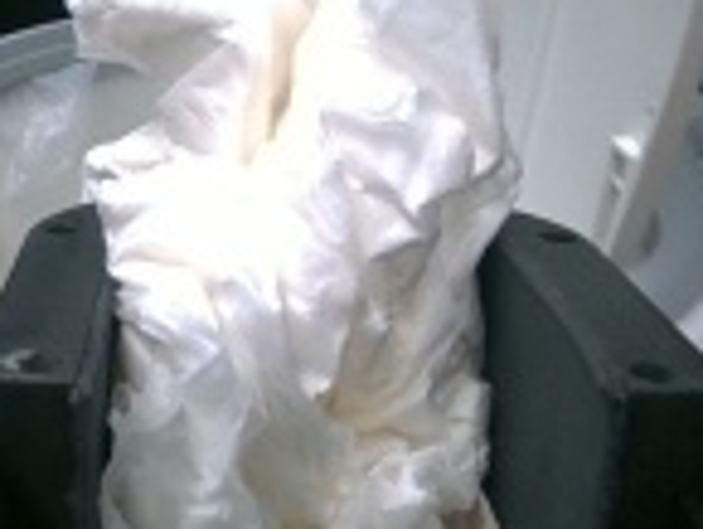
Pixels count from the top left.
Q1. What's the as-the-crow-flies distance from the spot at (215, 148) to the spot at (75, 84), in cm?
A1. 23.8 centimeters

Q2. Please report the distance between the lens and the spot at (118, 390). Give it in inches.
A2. 3.3 inches

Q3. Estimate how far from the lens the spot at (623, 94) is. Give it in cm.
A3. 19.8 centimeters

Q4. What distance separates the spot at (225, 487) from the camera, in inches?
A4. 3.2 inches

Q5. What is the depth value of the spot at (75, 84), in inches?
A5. 12.3 inches

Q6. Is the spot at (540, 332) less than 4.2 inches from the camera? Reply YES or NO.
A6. YES

